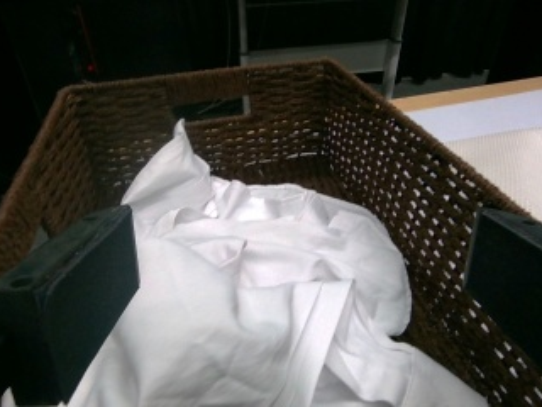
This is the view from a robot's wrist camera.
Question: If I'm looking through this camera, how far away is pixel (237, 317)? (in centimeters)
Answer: roughly 18.7 centimetres

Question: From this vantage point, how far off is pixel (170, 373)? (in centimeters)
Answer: roughly 17.6 centimetres

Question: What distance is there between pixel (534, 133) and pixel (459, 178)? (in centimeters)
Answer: roughly 33.6 centimetres

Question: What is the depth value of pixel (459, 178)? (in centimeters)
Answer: roughly 21.8 centimetres

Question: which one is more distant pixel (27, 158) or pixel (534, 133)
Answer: pixel (534, 133)

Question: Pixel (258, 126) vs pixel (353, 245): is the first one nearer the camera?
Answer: no

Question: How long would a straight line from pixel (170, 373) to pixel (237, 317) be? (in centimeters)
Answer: roughly 4.1 centimetres

